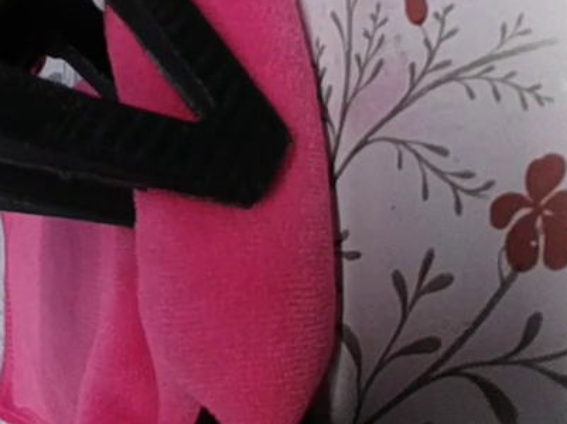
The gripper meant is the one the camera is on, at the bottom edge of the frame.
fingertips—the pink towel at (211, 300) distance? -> Approx. 1.4 inches
